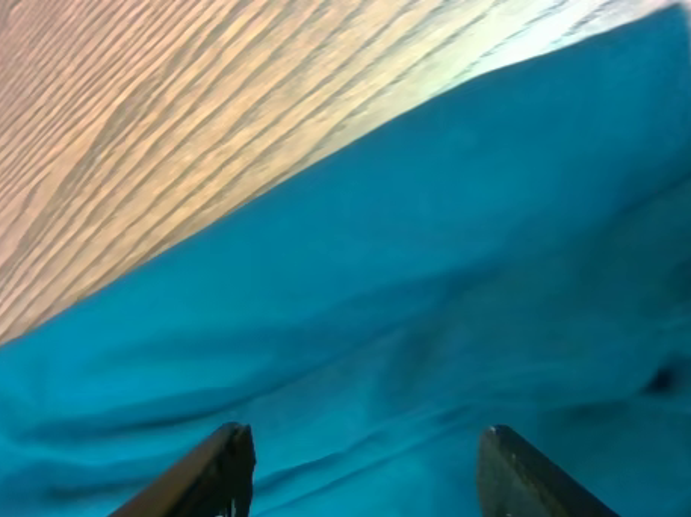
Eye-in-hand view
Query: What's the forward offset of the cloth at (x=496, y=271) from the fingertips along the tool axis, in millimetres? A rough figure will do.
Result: About 85 millimeters.
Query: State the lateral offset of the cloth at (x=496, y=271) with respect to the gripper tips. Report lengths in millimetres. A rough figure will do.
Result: Best guess: 46 millimeters right.
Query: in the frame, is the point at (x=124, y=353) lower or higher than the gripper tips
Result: In the frame, the point at (x=124, y=353) appears higher than the gripper tips.
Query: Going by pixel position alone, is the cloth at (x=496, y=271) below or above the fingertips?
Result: The cloth at (x=496, y=271) appears above the fingertips in the image.
